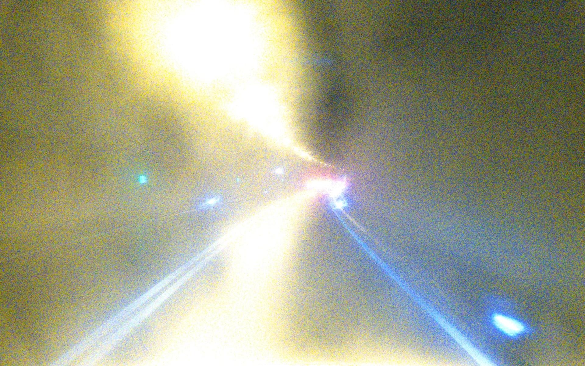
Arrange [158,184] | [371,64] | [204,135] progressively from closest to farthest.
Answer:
[371,64], [158,184], [204,135]

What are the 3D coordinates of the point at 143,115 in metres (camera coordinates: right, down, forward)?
(-6.50, -2.60, 20.73)

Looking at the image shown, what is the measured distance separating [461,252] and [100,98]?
12484 millimetres

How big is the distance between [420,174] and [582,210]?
25.0 ft

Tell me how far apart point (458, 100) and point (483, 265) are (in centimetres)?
368

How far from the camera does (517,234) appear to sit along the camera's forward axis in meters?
7.49

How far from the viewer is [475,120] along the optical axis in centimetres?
964

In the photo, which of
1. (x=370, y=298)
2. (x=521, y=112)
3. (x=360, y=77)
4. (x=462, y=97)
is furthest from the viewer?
(x=360, y=77)

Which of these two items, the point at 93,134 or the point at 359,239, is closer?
the point at 359,239

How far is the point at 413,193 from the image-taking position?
14690 millimetres

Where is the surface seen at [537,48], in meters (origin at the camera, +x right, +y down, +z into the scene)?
(3.35, -1.75, 6.85)

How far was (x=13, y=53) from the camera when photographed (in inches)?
449

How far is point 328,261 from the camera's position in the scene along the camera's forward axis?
9.55 metres

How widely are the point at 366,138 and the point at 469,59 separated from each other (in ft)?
54.8

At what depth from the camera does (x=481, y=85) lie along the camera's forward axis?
900cm

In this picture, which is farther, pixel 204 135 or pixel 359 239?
pixel 204 135

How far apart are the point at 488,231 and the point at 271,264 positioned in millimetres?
3847

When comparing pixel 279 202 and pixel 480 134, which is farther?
pixel 279 202

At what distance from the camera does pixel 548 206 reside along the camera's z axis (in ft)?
21.9

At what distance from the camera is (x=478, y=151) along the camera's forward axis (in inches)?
371

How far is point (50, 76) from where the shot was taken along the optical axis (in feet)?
43.5

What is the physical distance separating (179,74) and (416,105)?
8412mm

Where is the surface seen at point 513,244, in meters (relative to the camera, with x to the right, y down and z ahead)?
(3.28, 0.92, 7.46)
